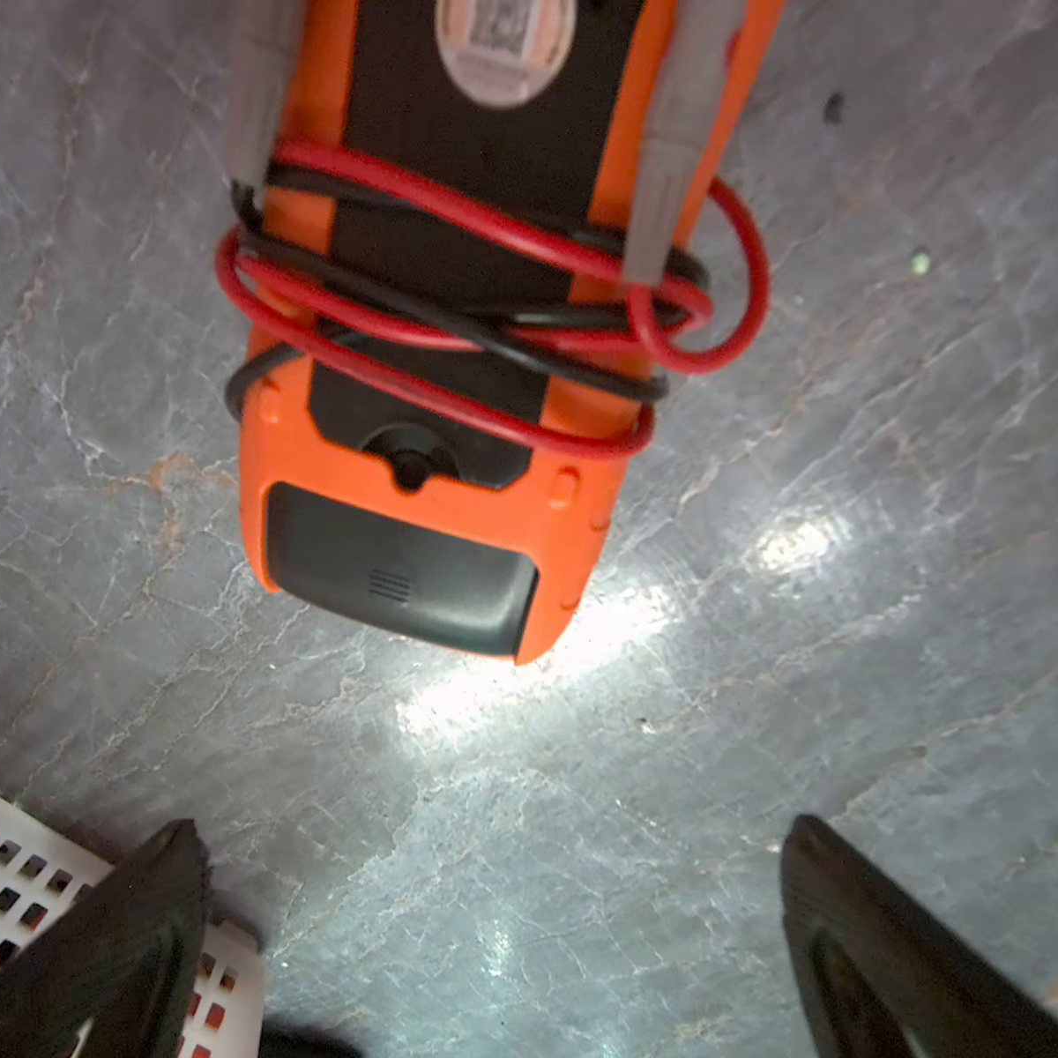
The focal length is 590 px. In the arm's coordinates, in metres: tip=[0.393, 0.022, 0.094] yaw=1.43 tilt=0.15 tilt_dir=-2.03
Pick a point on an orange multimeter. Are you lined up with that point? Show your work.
Orange multimeter: pixel (445, 367)
Going straight down, the gripper lands at: (530, 582)
Gap right in the image ≈ -0.012 m
Gap up in the image ≈ 0.066 m
Image right, in the arm's axes = (cos(yaw), sin(yaw)) = (cos(1.43), sin(1.43)) = (0.140, 0.990)
Image up, in the arm's axes = (-sin(yaw), cos(yaw)) = (-0.990, 0.140)
Move = gap right * image right + gap up * image up = -0.012 * (0.140, 0.990) + 0.066 * (-0.990, 0.140) = (-0.067, -0.003) m
Goal = tip + move = (0.393, 0.022) + (-0.067, -0.003) = (0.326, 0.019) m
Length of the move = sqrt((-0.067)^2 + (-0.003)^2) = 0.067 m
Lined up (within 0.02 m)? 0.067 >= 0.02, so no
